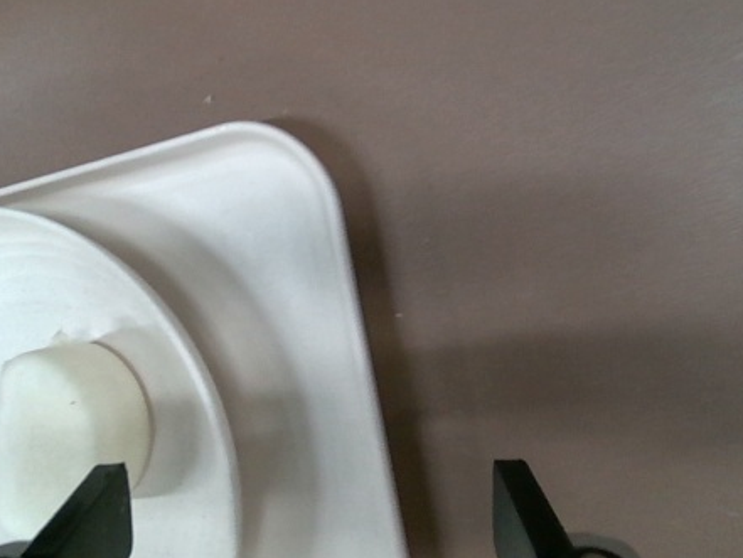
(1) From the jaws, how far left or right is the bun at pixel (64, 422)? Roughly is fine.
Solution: Left by 9 centimetres
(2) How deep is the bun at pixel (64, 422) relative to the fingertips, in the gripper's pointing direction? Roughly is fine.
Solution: Approximately 5 centimetres
